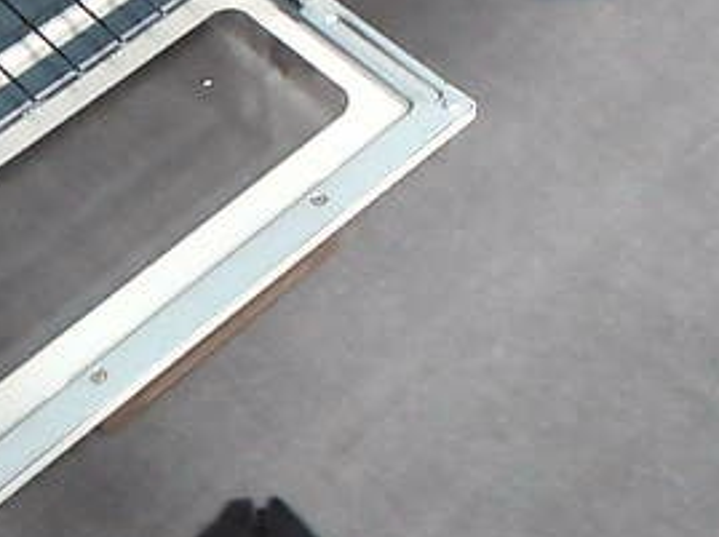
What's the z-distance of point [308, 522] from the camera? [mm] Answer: about 495 mm
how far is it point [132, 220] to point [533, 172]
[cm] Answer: about 19.1 cm
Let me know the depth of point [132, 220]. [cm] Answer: about 56.6 cm
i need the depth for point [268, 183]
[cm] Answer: about 52.7 cm
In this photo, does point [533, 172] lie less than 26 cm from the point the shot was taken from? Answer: no
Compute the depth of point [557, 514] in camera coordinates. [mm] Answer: about 500 mm
